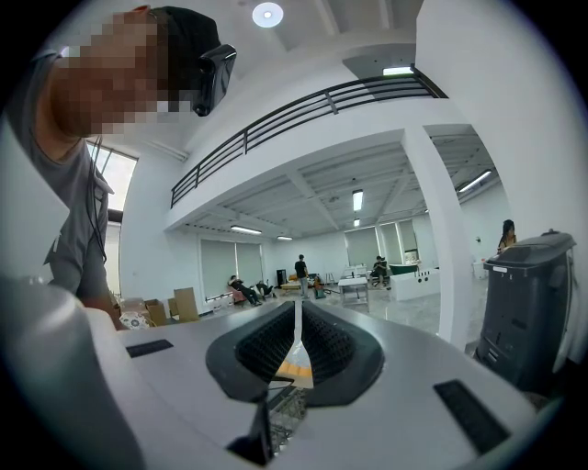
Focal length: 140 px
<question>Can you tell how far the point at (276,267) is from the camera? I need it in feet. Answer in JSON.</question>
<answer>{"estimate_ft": 19.4}</answer>
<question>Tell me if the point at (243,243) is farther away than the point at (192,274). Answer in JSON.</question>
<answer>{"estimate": true}</answer>
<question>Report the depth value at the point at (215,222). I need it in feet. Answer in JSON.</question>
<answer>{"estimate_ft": 12.4}</answer>
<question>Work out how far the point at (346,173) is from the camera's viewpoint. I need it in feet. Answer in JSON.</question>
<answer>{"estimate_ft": 7.4}</answer>
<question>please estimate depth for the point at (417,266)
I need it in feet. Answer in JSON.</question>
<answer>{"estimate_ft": 14.6}</answer>
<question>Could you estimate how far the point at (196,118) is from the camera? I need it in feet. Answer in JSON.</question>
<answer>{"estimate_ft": 9.8}</answer>
